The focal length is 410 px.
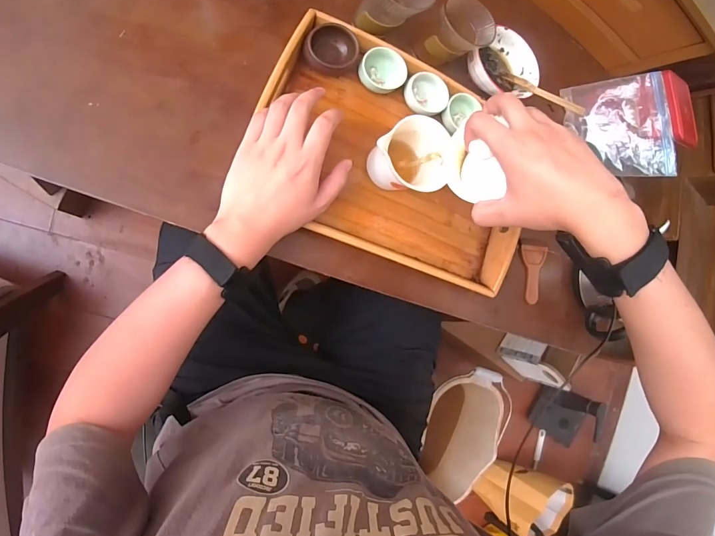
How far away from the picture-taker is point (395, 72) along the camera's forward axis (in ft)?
1.567

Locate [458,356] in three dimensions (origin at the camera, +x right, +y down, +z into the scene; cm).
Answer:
(35.0, 30.6, 138.1)

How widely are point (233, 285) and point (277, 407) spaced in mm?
204

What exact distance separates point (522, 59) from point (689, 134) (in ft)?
1.005

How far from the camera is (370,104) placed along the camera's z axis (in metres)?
0.475

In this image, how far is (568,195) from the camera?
26.6 centimetres

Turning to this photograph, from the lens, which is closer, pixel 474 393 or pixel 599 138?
pixel 599 138

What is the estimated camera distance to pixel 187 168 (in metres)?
0.412

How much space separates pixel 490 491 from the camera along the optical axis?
1284mm

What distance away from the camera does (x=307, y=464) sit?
0.309 metres

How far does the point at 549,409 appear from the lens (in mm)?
1491

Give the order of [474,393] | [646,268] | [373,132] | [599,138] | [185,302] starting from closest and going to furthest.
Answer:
1. [646,268]
2. [185,302]
3. [373,132]
4. [599,138]
5. [474,393]

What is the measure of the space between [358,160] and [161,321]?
0.937 ft

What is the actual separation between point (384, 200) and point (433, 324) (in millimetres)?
273

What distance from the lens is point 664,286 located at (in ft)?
0.767

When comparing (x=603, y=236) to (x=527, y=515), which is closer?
(x=603, y=236)

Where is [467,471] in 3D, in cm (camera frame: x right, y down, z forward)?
(31.6, 59.2, 106.7)

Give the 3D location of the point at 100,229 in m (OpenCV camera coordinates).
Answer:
(-0.673, -0.111, 0.923)

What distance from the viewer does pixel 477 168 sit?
36.9cm

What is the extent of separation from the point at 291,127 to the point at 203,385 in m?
0.324

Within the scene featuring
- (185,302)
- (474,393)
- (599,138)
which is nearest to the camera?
(185,302)

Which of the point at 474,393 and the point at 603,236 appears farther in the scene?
the point at 474,393

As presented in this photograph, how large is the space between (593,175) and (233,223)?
0.304 meters
